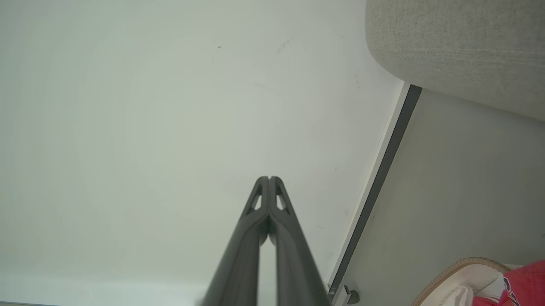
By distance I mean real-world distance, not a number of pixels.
Any idea how far the spot at pixel (325, 58) is from the spot at pixel (484, 18)? Reply in plain English.
Answer: Roughly 424 millimetres in a straight line.
What's the camera's distance to the spot at pixel (325, 58)? Reply in plain English.
Answer: Close to 534 millimetres.
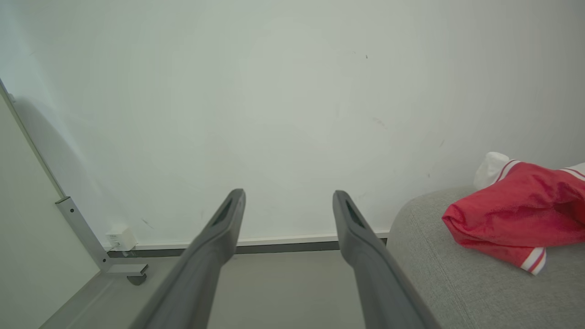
Any idea how far the spot at pixel (246, 90) is from the spot at pixel (448, 279)? Reply in plain English.
Answer: Roughly 558 millimetres in a straight line.
What's the camera's distance to the spot at pixel (110, 174)? Reply in plain English.
Answer: Close to 752 millimetres.
